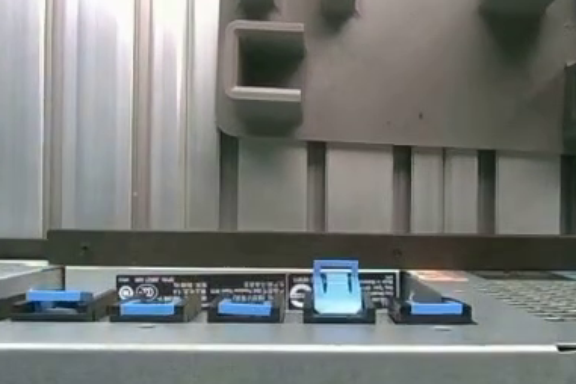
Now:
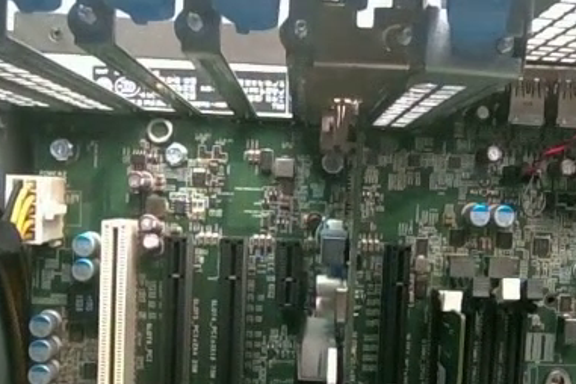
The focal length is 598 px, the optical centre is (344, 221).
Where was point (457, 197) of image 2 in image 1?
hidden
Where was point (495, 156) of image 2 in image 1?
hidden
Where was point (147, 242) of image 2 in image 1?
out of view
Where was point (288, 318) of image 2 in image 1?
out of view
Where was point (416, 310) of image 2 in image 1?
out of view
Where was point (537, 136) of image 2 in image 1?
hidden
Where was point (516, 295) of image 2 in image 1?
out of view
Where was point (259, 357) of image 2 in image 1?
out of view
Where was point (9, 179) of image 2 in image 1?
out of view
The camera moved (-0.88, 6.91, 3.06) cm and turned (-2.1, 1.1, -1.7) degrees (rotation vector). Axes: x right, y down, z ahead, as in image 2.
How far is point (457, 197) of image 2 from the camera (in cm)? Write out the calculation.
Same point in image 1: hidden, so can't triangulate
Depth by eye ≈ 23.0 cm
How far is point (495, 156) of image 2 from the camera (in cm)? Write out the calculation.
Same point in image 1: hidden, so can't triangulate
Depth by eye ≈ 22.0 cm
